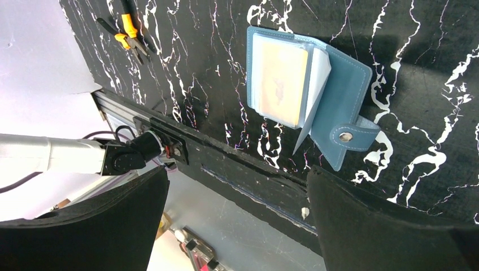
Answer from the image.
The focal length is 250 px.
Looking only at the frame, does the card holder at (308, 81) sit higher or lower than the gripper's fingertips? higher
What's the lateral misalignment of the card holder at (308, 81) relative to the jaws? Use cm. 7.3 cm right
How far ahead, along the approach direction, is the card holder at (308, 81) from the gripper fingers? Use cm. 12.0 cm
